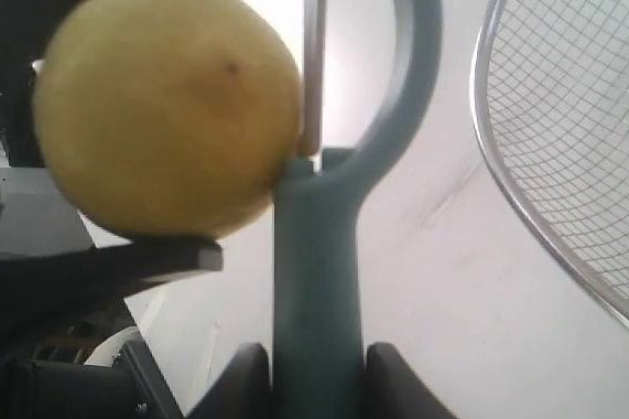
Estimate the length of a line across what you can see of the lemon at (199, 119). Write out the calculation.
Physical span ≈ 5.2 cm
Opposite edges: (34, 119), (301, 119)
Span in pixels = 301 - 34 = 267 px
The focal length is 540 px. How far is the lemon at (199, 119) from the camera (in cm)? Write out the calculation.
Depth = focal length * physical span / span in pixels = 540 * 5.2 / 267 = 10.5 cm
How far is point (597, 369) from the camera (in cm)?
23.3
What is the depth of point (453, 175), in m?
0.313
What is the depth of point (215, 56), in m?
0.099
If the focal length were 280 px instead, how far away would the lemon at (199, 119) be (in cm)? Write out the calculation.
Depth = focal length * physical span / span in pixels = 280 * 5.2 / 267 = 5.5 cm
